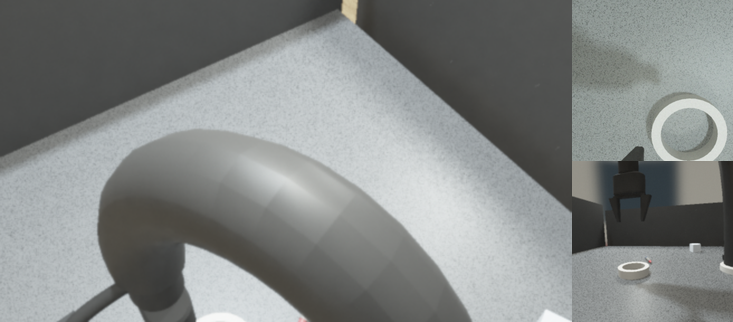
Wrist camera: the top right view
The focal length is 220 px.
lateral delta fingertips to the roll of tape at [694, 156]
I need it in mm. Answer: Right: 26 millimeters
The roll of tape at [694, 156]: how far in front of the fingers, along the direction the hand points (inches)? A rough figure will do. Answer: 6 inches
